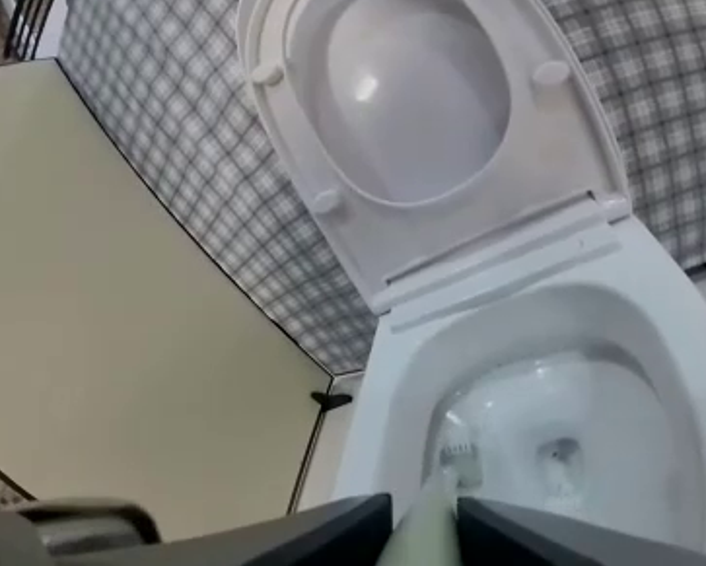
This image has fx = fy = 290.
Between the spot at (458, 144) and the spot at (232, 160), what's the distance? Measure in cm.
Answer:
63.5 cm.
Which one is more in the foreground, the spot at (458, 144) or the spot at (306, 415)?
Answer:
The spot at (458, 144).
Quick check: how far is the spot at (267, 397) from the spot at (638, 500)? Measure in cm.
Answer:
103.8 cm.
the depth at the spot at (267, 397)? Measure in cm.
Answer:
97.9 cm.
